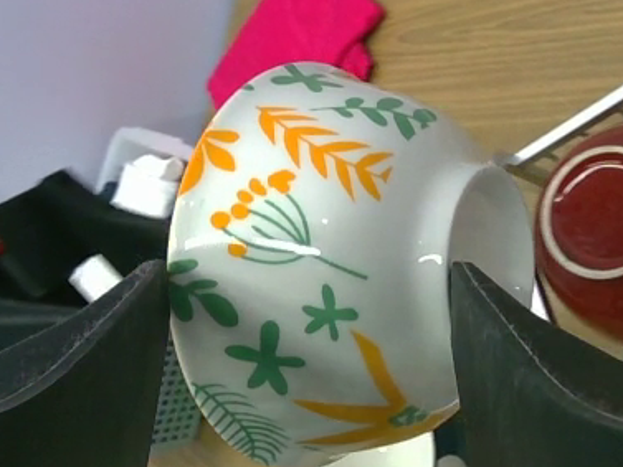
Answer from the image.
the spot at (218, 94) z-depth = 77 cm
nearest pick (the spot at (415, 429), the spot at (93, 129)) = the spot at (415, 429)
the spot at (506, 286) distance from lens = 17 cm
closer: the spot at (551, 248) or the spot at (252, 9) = the spot at (551, 248)
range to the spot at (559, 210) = 29 cm
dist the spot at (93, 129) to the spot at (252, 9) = 25 cm
